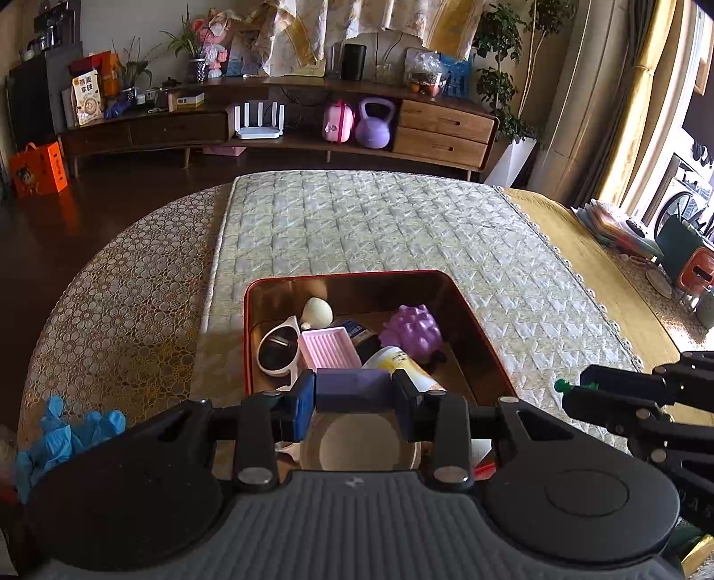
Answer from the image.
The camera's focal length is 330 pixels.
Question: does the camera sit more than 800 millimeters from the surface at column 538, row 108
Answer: Yes.

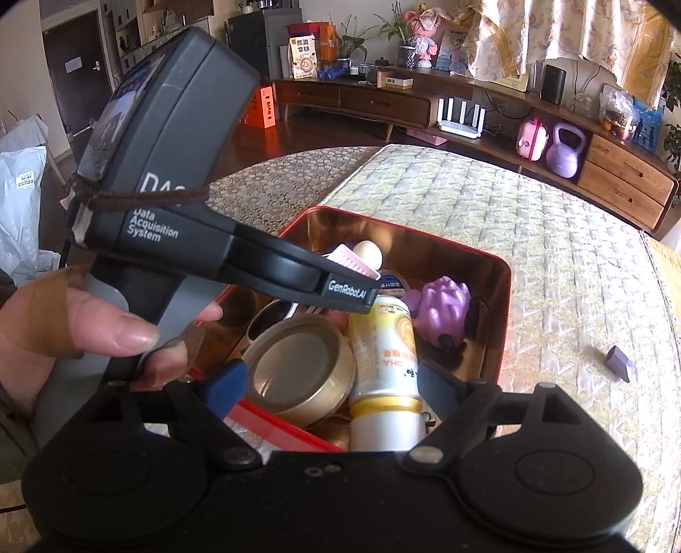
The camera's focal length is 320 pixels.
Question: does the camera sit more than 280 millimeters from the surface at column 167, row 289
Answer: No.

